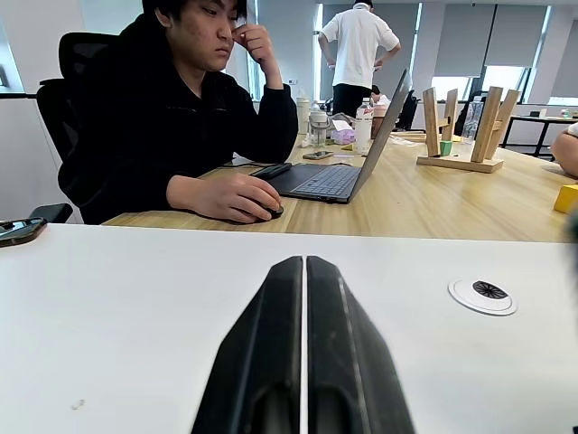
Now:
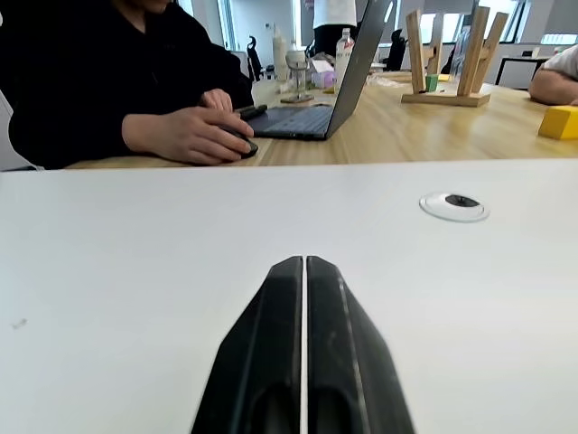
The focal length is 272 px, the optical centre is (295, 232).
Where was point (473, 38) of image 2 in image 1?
[487, 113]
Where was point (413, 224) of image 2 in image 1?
[443, 312]
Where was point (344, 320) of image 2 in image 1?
on the gripper
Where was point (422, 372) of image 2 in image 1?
out of view
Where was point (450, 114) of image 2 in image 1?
[464, 179]
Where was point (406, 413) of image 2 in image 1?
on the gripper
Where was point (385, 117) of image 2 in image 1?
[402, 181]
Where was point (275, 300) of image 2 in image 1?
on the gripper
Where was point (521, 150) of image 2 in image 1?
[539, 228]
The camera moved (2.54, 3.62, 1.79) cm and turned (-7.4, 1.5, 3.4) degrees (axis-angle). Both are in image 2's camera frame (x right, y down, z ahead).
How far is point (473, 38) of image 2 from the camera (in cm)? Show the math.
In image 1: (487, 113)
Lens distortion: small
Corrected for the turn = (487, 113) rotated by (7.4, -1.5, -3.4) degrees = (481, 59)
Disparity in y = 59 - 38 = 21 px
Pixels from centre = 59 - 232 = -173 px
Depth = (focal length * move down - pixels from centre * move ahead) / disparity = (272 * 3.62 - (-173) * 1.79) / 21 = (984.64 - (-309.67)) / 21 = 1294.31 / 21 = 61.6 cm
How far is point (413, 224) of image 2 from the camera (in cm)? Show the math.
In image 1: (443, 312)
Lens distortion: small
Corrected for the turn = (443, 312) rotated by (7.4, -1.5, -3.4) degrees = (433, 266)
Disparity in y = 266 - 224 = 42 px
Pixels from centre = 266 - 232 = 34 px
Depth = (focal length * move down - pixels from centre * move ahead) / disparity = (272 * 3.62 - 34 * 1.79) / 42 = (984.64 - 60.86) / 42 = 923.78 / 42 = 22.0 cm
